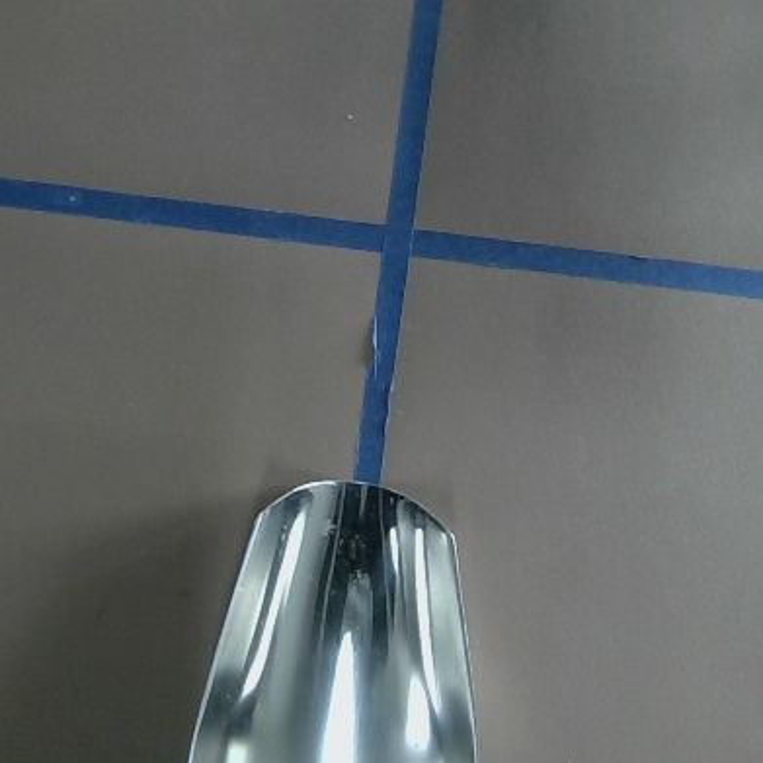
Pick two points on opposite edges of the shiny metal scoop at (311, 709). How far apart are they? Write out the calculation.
Real size ≈ 9.5 cm
Opposite edges: (200, 709), (473, 709)
Size in pixels = 473 − 200 = 273 px
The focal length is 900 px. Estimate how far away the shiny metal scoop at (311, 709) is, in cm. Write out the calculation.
Depth = focal length × real size ÷ size in pixels = 900 × 9.5 ÷ 273 = 31.3 cm
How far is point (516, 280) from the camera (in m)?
0.330
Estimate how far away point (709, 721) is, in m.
0.341
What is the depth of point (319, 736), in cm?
31.4
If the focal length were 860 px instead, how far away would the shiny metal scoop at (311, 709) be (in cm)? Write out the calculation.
Depth = focal length × real size ÷ size in pixels = 860 × 9.5 ÷ 273 = 29.9 cm
